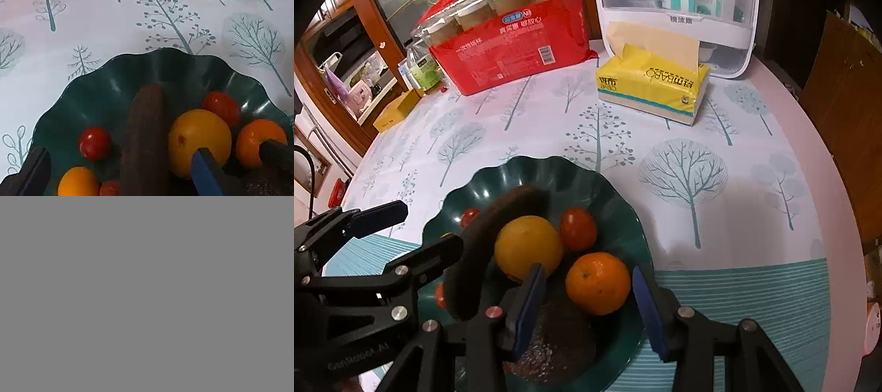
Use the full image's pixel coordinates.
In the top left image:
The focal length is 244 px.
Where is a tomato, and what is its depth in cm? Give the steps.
Position in the image: (96, 143)
Endpoints: (95, 127), (95, 160)
Size in the image = 160 − 127 = 33 px
Real size ≈ 2.7 cm
Depth = focal length × real size / size in the image = 244 × 2.7 / 33 = 20.0 cm
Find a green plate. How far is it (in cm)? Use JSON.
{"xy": [80, 94], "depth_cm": 21.4}
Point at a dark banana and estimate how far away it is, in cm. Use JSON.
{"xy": [145, 169], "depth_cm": 15.2}
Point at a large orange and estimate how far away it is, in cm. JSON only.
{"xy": [199, 142], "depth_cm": 15.8}
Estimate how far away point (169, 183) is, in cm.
15.3
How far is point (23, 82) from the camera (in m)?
0.250
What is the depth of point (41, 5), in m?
0.306
